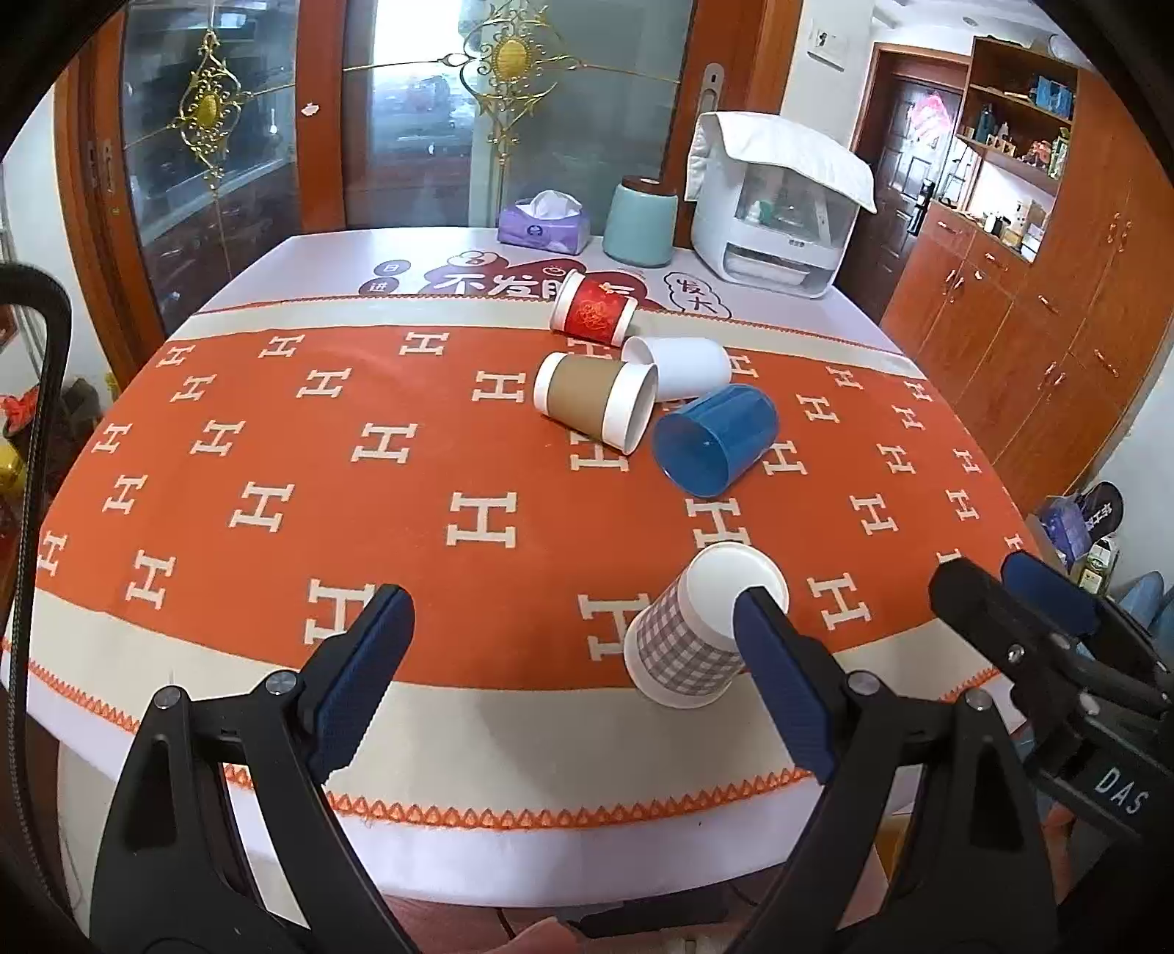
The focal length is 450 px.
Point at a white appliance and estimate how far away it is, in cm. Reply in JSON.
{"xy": [776, 190], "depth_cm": 58.3}
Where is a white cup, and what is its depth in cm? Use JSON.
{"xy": [690, 365], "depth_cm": 39.2}
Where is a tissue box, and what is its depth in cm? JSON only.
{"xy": [569, 233], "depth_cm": 64.6}
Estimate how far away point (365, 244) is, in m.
0.646
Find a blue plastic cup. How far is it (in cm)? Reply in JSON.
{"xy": [715, 439], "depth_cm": 30.9}
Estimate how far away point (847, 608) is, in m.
0.286
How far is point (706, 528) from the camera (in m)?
0.327
